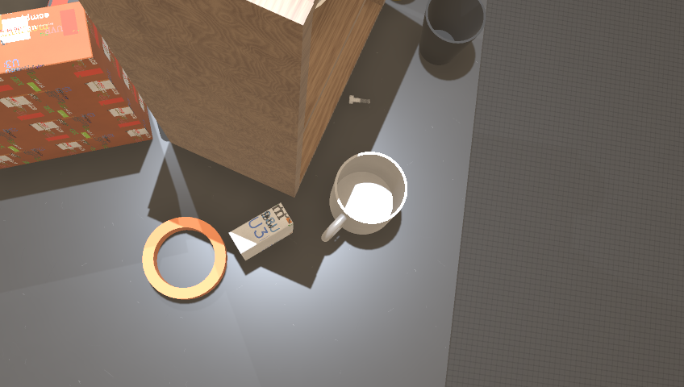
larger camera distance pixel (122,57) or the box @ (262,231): the box @ (262,231)
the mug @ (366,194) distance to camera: 898 millimetres
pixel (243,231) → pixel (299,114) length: 283 millimetres
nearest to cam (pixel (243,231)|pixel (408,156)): pixel (243,231)
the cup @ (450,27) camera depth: 937 millimetres
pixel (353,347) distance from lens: 863 millimetres
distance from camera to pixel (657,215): 1799 millimetres
